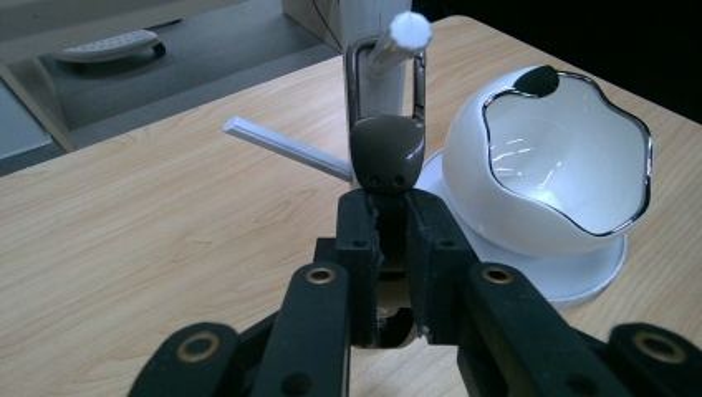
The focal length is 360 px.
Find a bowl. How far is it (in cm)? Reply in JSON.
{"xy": [547, 166], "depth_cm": 28.9}
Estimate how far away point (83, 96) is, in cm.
138.9
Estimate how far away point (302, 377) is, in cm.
5.0
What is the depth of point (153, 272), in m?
0.271
